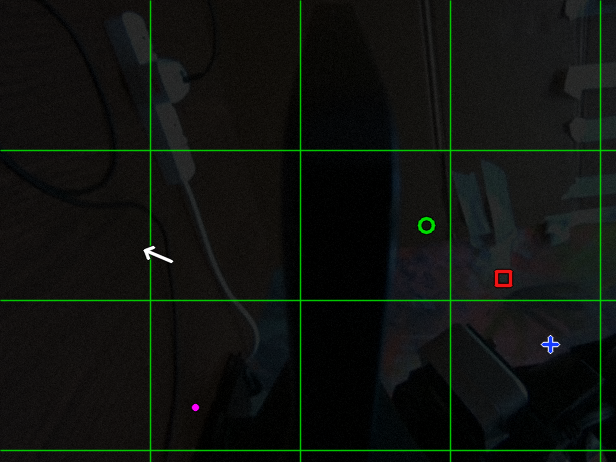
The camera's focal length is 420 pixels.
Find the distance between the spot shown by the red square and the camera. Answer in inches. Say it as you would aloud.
Forty-one inches
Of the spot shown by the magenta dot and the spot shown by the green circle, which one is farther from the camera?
The spot shown by the green circle
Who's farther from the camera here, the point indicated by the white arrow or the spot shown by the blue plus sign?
The spot shown by the blue plus sign
